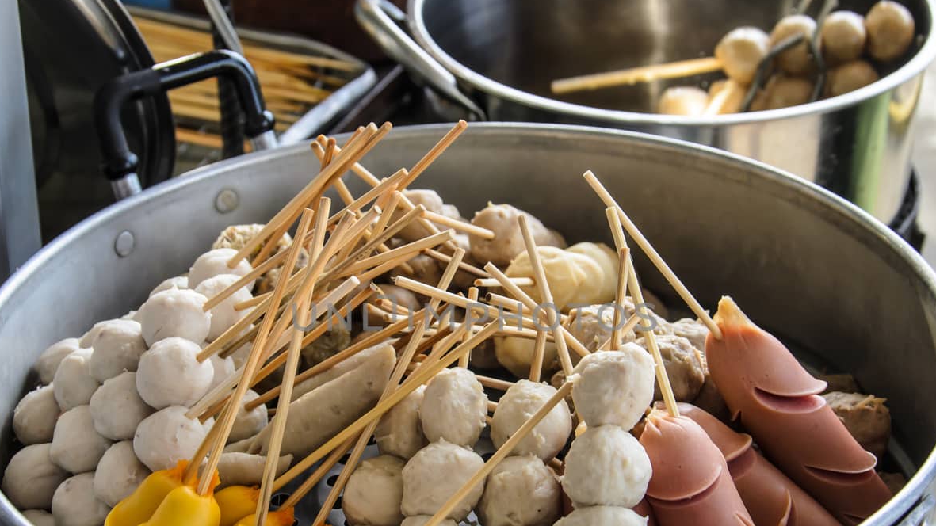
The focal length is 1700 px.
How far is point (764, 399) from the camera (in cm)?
67.2
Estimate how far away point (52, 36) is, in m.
0.869
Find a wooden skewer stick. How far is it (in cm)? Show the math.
Pixel: (250, 369)
Endpoints: (202, 493), (319, 214)
Apparent size = √((319 − 202)² + (493 − 214)²) = 303 px
True size ≈ 11.1 cm
Distance = focal length × true size ÷ apparent size = 1700 × 11.1 ÷ 303 = 62.3 cm
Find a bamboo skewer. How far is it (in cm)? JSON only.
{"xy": [378, 418], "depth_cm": 66.4}
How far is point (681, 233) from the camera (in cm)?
83.5
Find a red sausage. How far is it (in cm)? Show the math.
Pixel: (792, 418)
Endpoints: (716, 317), (868, 515)
Apparent size = √((868 − 716)² + (515 − 317)²) = 250 px
True size ≈ 9.9 cm
Distance = focal length × true size ÷ apparent size = 1700 × 9.9 ÷ 250 = 67.3 cm
